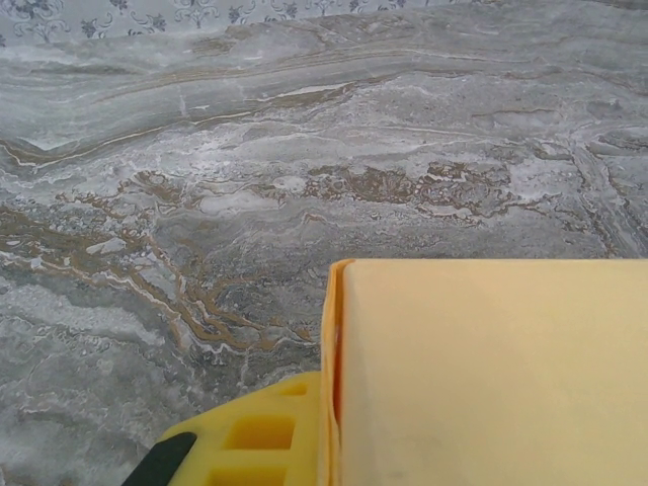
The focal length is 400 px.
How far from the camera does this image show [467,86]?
0.293 metres

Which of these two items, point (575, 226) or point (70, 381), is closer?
point (70, 381)

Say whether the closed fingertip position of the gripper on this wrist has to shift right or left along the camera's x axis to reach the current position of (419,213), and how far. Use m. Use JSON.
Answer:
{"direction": "right", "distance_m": 0.046}

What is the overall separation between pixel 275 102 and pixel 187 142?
0.215 feet

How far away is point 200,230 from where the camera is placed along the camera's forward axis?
0.191 metres

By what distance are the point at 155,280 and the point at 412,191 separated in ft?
0.450

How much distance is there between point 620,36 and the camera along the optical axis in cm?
36.9

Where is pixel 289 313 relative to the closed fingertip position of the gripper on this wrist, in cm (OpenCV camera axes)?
(-1.8, -0.6, 7.4)

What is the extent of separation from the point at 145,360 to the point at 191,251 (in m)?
0.053

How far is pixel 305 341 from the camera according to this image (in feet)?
0.524

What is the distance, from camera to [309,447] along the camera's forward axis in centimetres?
5.9

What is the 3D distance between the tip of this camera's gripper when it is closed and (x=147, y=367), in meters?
0.090

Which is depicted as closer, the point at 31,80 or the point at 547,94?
the point at 31,80

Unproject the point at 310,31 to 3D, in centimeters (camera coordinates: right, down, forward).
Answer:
(-1.5, -17.6, 32.8)

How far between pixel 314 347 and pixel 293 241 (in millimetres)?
55

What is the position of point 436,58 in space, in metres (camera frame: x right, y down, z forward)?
(0.086, -0.149, 0.316)

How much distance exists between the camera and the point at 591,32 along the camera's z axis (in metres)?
0.371

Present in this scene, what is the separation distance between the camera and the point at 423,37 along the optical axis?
337 millimetres

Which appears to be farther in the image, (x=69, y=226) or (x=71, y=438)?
(x=69, y=226)

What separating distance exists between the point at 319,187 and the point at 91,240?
11.3 cm

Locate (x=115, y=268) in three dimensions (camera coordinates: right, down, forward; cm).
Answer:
(-9.4, 1.1, 17.4)

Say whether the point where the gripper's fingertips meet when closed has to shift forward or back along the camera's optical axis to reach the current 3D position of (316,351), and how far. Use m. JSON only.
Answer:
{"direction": "forward", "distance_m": 0.064}

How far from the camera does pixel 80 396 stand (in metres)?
0.140

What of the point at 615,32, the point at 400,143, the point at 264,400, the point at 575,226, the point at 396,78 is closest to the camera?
the point at 264,400

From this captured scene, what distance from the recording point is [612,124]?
276 mm

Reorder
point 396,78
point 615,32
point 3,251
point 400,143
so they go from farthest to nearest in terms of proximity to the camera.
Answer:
point 615,32, point 396,78, point 400,143, point 3,251

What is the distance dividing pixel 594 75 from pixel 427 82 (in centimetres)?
14.7
